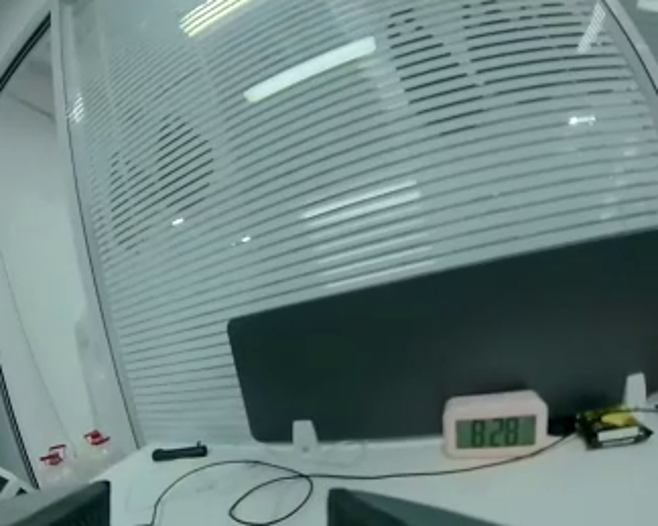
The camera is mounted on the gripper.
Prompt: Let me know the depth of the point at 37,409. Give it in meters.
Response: ~1.005 meters

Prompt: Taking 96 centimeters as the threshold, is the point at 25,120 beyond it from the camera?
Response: yes

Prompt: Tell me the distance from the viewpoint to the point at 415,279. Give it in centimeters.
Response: ~45.7 centimeters

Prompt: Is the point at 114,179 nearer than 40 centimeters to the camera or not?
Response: no

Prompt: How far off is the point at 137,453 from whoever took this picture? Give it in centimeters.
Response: ~48.3 centimeters

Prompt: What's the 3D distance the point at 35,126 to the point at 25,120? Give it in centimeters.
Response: ~8.3 centimeters

